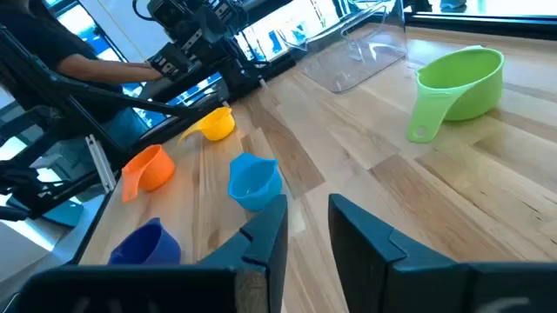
To keep the smooth round green cup at (473, 91) from colliding with the light blue cup at (256, 181), which sideways direction in the image should it not be moved, right or left?
left

Measured horizontally, which is nearer the left border of the photo: the light blue cup at (256, 181) or the smooth round green cup at (473, 91)?
the light blue cup

